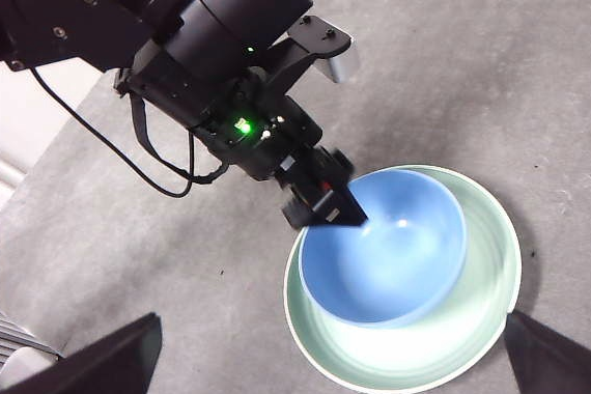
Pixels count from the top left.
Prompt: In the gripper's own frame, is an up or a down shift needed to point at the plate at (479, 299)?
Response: Down.

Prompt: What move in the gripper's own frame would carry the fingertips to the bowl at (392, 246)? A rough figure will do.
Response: Right: 52 mm, down: 103 mm, forward: 269 mm.

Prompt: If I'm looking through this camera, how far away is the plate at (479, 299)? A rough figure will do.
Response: 362 mm.

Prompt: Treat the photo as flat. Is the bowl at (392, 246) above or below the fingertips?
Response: Above.

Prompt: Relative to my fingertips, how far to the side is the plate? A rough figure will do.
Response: Right: 113 mm.

